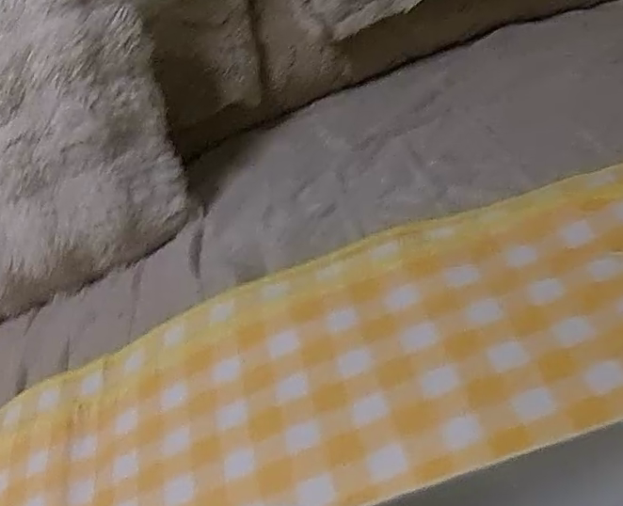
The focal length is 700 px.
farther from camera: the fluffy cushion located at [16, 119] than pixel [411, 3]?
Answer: no
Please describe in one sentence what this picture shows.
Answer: The picture shows a yellow and white checked cloth lying along the edge of a greyish fabric surface, with a fluffy, pale item at the upper left.
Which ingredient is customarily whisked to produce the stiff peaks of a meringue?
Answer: Egg whites
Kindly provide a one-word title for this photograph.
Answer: Textiles
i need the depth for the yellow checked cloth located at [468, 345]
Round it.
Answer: around 38 centimetres
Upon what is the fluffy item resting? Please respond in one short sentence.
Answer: The fluffy item is resting on a greyish fabric surface.
